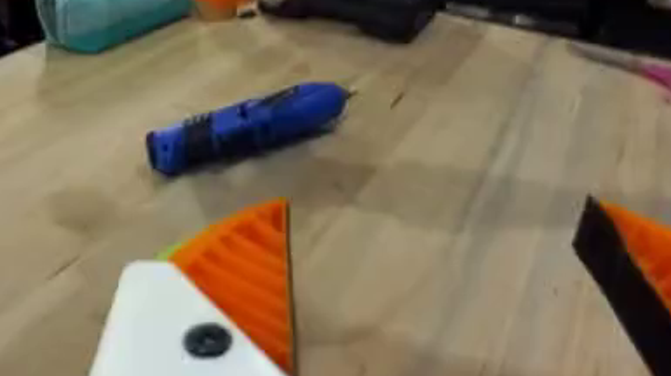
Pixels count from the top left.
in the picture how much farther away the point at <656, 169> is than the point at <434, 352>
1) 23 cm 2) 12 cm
1
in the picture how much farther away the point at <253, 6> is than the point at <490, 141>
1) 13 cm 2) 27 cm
2
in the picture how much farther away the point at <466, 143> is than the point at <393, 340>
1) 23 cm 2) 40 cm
1
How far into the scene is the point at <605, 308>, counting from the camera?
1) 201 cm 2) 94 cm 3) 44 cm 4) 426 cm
3
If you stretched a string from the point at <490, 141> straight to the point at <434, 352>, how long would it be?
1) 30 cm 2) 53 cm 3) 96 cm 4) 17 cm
1
